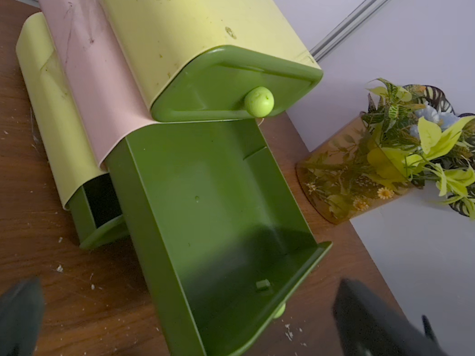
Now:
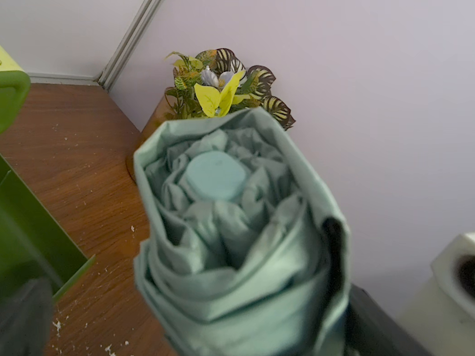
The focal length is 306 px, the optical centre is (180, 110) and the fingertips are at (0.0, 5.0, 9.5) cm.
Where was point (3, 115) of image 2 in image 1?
[292, 101]
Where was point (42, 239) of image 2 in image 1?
[274, 212]
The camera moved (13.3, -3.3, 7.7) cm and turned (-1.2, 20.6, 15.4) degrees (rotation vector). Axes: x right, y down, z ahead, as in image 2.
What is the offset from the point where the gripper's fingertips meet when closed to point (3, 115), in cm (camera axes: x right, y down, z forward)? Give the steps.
Match in image 1: (292, 101)
Lens distortion: small
With the camera's turn undone = (292, 101) rotated by (1.2, -20.6, -15.4) degrees = (172, 82)
Disparity in x = 172 − 3 = 169 px
Pixels from centre = 172 − 180 = -8 px
Depth = (focal length × move right − pixels from centre × move ahead) / disparity = (306 × 13.3 − (-8) × 7.7) / 169 = (4069.8 − (-61.6)) / 169 = 4131.4 / 169 = 24.4 cm
Right of the camera = (x − centre x) × depth / focal length = (3 − 180) × 24.4 / 306 = -14.1 cm
Down from the camera = (y − centre y) × depth / focal length = (115 − 110) × 24.4 / 306 = 0.4 cm
Offset = (right, down, depth) − fingertips = (-14.1, 0.4, 24.4) − (0.0, 5.0, 9.5) = (-14.1, -4.6, 14.9) cm
Between the fingers? no
